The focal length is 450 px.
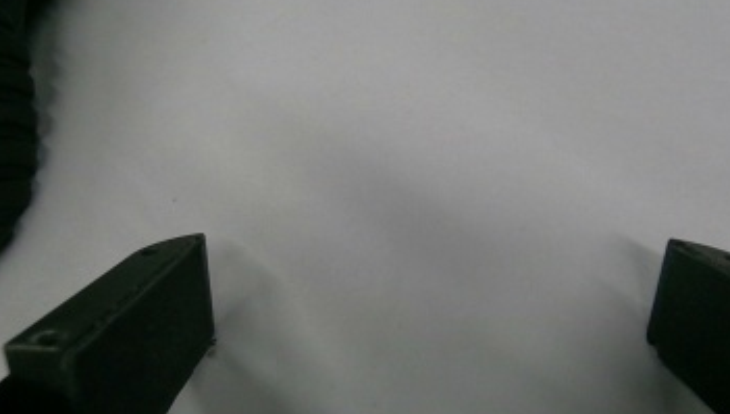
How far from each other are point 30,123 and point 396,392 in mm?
124

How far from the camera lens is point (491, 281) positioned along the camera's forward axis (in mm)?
111

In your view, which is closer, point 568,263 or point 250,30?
point 568,263

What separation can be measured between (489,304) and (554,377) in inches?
0.85

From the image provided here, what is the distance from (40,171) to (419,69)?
0.115 m

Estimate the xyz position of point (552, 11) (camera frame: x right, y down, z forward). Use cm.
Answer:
(6.2, -6.5, 14.8)

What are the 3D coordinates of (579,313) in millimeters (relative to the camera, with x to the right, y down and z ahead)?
(52, 26, 106)

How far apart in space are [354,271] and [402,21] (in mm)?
86

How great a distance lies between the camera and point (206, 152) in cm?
13.1

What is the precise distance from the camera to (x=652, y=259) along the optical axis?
0.111 metres

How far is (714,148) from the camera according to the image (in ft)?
0.396

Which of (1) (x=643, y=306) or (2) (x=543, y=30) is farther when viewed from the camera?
(2) (x=543, y=30)

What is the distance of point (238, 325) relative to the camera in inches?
4.06

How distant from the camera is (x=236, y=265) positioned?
117mm

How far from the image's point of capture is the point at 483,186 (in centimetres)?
12.2

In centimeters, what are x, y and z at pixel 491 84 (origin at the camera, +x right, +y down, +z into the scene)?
(3.9, -3.7, 13.7)

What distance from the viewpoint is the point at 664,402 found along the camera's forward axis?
95mm

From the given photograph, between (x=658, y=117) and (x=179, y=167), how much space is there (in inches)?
5.47

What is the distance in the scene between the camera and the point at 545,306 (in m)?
0.108

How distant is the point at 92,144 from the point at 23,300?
46 mm
